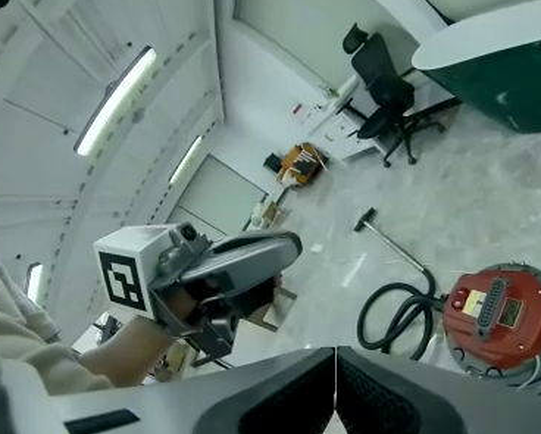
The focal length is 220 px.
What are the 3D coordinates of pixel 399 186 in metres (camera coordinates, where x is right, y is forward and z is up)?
(1.046, 1.640, 0.281)

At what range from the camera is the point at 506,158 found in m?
0.786

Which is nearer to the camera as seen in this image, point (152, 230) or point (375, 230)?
point (152, 230)

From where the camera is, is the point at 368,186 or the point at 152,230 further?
the point at 368,186

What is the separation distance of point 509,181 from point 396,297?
896 mm

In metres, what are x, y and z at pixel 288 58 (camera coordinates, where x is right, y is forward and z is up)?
(0.142, 2.744, 2.142)

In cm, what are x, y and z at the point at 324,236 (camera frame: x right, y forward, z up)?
(59.2, 243.6, -21.1)

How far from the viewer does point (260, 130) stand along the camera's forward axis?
5.342 meters

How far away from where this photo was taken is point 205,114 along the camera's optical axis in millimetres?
4669

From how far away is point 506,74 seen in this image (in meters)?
0.560

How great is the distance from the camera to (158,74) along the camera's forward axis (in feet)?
8.710

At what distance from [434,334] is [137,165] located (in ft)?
15.146

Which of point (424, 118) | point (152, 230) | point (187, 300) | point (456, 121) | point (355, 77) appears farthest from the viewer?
point (355, 77)

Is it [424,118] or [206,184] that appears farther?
[206,184]

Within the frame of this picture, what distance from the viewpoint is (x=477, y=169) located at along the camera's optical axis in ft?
3.143

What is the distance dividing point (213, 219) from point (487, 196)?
6187mm

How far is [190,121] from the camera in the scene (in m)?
4.504

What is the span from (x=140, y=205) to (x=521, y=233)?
5.445 meters

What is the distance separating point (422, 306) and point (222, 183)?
6.069 metres

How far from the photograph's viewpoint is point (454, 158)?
3.899 feet

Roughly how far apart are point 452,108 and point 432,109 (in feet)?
0.758

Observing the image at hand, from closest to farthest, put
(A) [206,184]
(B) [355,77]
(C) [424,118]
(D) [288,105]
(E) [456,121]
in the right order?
(E) [456,121] < (C) [424,118] < (B) [355,77] < (D) [288,105] < (A) [206,184]

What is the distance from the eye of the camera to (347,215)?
86.63 inches
